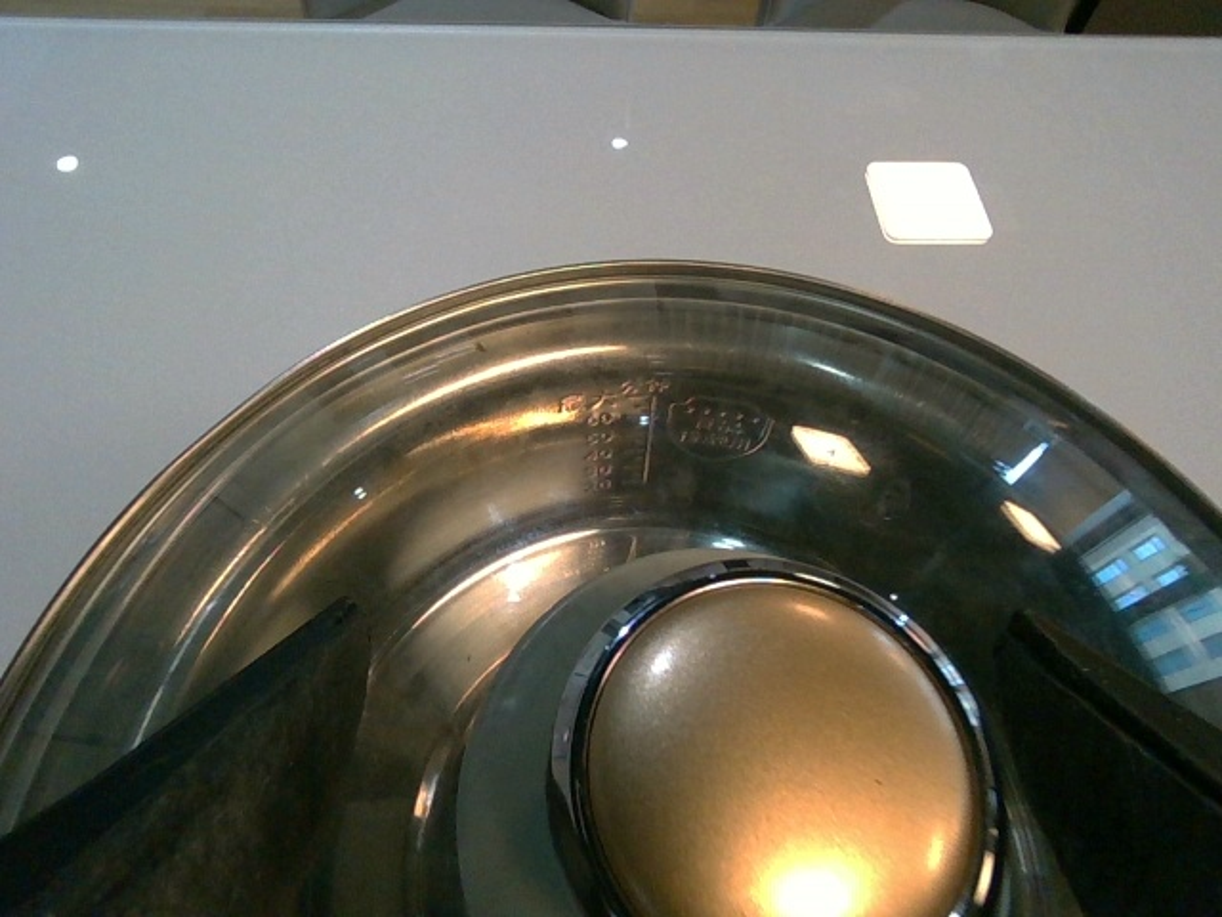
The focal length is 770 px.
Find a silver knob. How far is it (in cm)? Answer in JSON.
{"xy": [783, 755], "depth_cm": 7.5}
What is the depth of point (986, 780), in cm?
7.8
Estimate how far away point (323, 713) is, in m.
0.087
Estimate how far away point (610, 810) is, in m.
0.072
